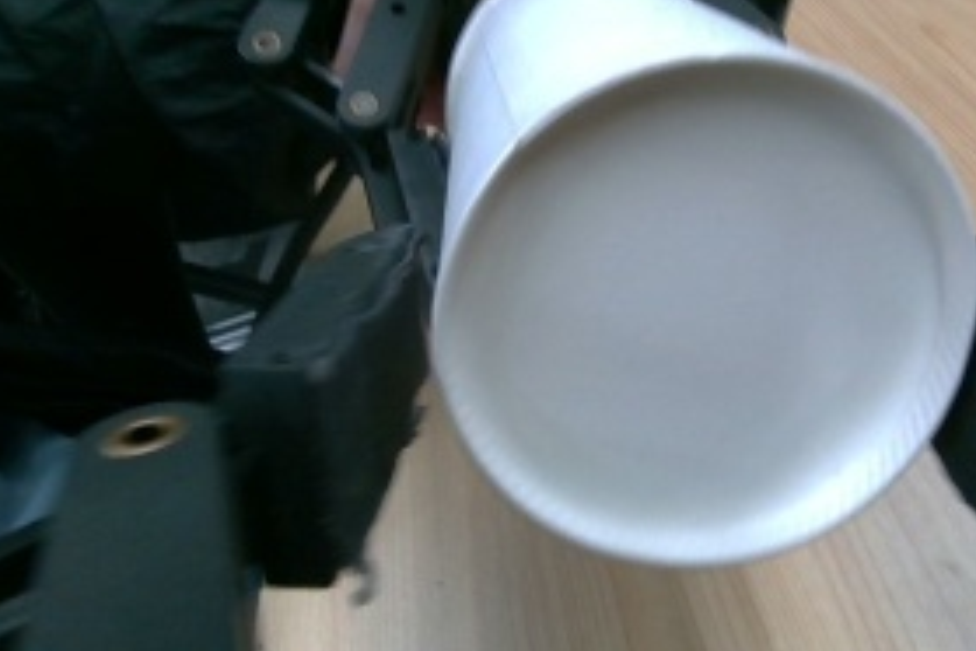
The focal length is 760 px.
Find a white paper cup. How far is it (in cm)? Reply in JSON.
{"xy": [708, 295], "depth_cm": 8.0}
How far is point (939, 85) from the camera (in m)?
0.36
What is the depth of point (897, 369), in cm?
8.2
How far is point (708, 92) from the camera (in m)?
0.07
